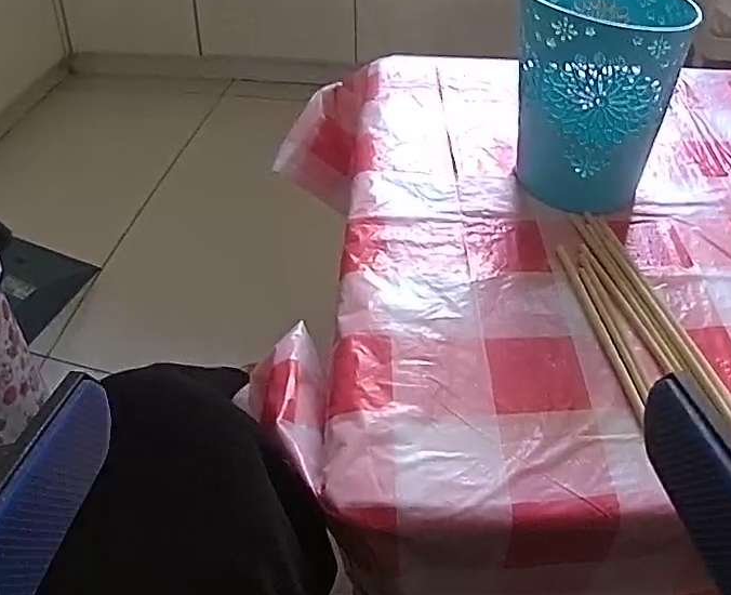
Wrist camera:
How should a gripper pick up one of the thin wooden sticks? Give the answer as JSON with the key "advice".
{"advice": "Close the fingers across the middle of one stick, with light force, and lift slowly so the other sticks don't roll away."}

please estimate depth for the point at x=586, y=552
13 inches

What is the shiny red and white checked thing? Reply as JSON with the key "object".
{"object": "plastic tablecloth"}

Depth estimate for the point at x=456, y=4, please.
50 inches

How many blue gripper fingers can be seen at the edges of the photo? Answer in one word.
Two

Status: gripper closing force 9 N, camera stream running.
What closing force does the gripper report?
It reports 9 N.

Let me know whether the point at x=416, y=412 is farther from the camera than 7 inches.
Yes

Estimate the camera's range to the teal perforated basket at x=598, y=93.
16 inches

